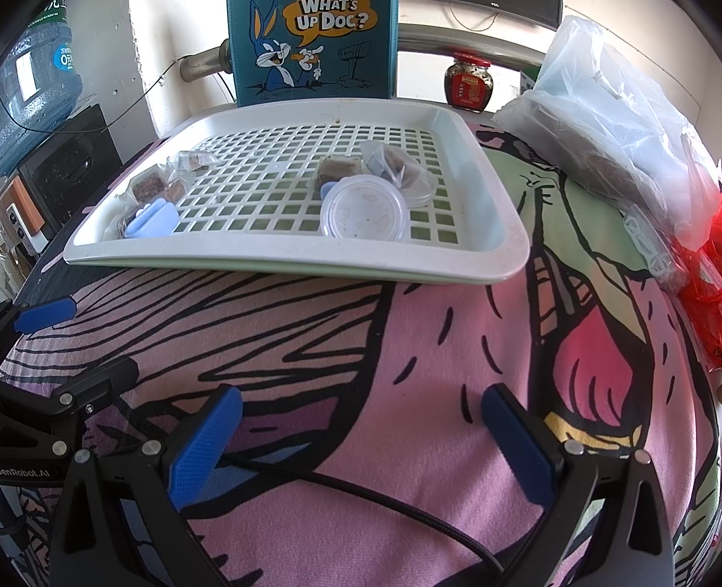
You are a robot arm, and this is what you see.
camera depth of the light-blue clip at pixel (x=152, y=223) (centimeters) = 15.2
the dark jar at pixel (x=469, y=86) vs the white slotted tray at pixel (x=459, y=263) depth delta (centimeters) = 24.0
pixel (x=322, y=428) vs pixel (x=578, y=155) farther = pixel (x=578, y=155)
pixel (x=409, y=310) vs pixel (x=232, y=227) nearer camera = pixel (x=409, y=310)
farther from viewpoint pixel (x=170, y=368) vs pixel (x=300, y=535) = pixel (x=170, y=368)
measured depth of pixel (x=491, y=497) (centimeters) = 8.2
